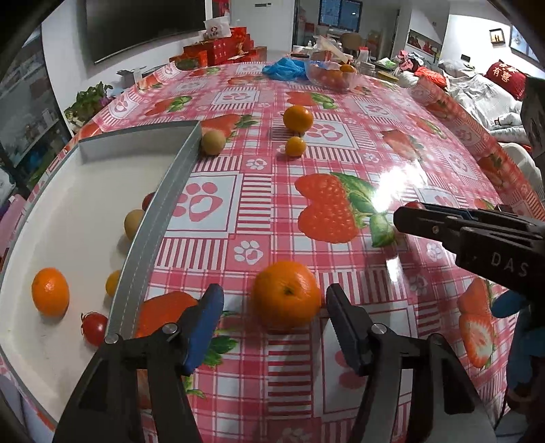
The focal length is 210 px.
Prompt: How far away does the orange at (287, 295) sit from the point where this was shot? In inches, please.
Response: 3.8 in.

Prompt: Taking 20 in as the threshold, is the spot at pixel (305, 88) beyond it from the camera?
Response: No.

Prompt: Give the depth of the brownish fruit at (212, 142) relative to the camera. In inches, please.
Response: 7.4 in.

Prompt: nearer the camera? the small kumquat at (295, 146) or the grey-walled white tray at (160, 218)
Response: The grey-walled white tray.

